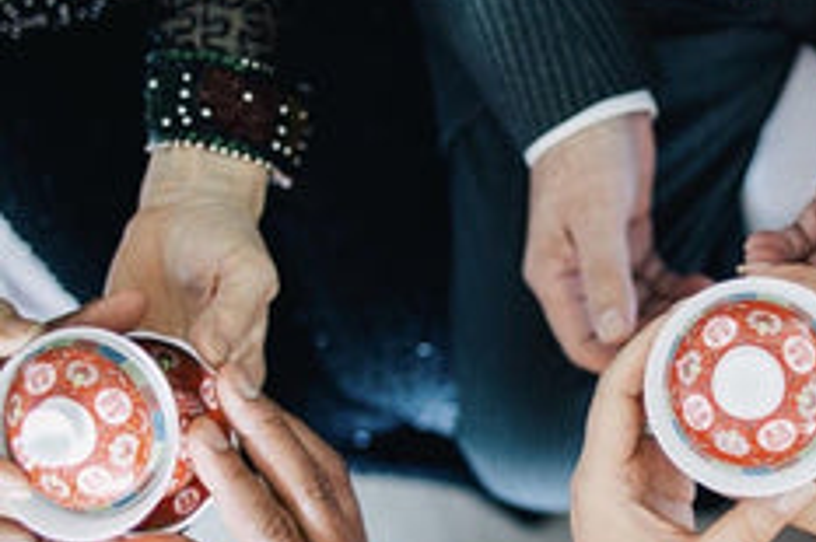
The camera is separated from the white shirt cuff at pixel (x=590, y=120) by 4 feet.
